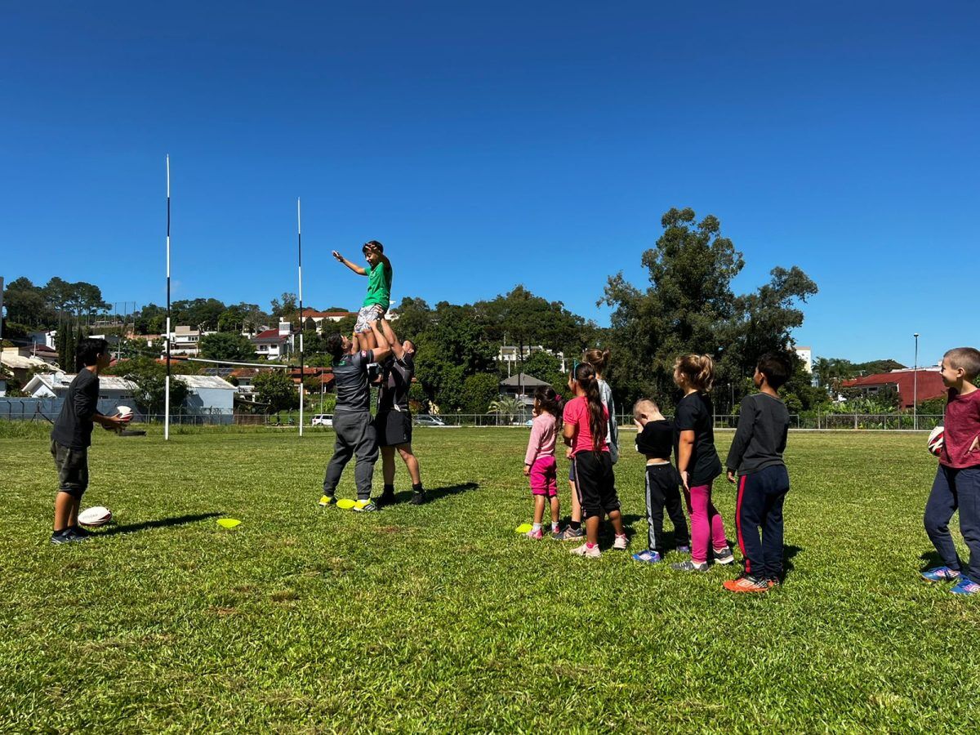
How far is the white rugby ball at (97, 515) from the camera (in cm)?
650.0
